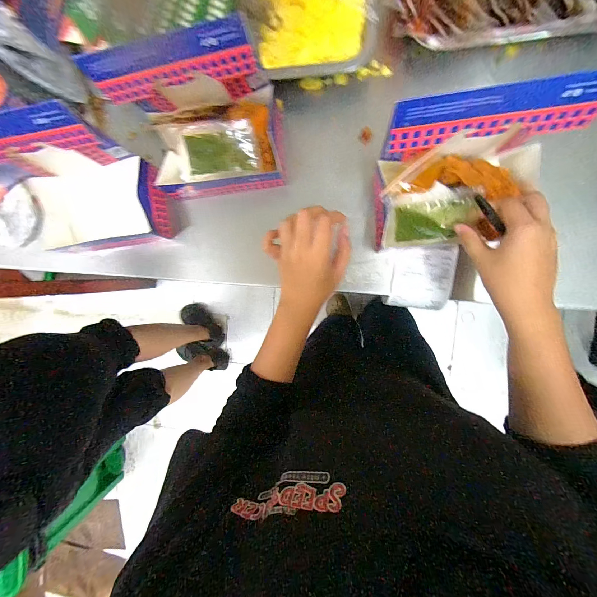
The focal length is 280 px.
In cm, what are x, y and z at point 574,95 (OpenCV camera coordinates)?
(22.4, -16.5, 22.4)

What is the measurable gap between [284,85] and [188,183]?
19.3 centimetres

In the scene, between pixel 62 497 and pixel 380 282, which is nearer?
pixel 380 282

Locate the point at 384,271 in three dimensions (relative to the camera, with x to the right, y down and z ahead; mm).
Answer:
(123, -39, 395)

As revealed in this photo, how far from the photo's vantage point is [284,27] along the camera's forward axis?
362 mm

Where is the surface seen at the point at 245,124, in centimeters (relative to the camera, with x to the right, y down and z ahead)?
(-6.7, -22.0, 34.9)

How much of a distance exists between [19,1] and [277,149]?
0.363m

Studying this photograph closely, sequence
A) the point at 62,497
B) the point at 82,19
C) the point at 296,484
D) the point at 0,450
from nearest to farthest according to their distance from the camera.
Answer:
the point at 296,484
the point at 82,19
the point at 0,450
the point at 62,497

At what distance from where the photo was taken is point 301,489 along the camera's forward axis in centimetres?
20.1

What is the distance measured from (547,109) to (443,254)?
178mm

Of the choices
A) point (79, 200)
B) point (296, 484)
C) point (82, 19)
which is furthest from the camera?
point (79, 200)

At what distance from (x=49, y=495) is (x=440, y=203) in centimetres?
98.2

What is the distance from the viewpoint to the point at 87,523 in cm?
171.0

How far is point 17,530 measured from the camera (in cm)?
57.1

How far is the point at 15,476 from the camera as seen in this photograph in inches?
23.00

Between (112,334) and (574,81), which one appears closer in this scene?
(574,81)

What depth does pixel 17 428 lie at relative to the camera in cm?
60.4

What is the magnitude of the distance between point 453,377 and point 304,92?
1241mm

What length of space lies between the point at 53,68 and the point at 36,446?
2.492 ft

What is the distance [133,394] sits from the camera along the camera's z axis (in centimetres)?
89.7

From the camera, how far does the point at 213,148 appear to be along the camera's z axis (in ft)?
1.208

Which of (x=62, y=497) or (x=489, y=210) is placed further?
(x=62, y=497)

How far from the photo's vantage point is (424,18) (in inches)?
12.72
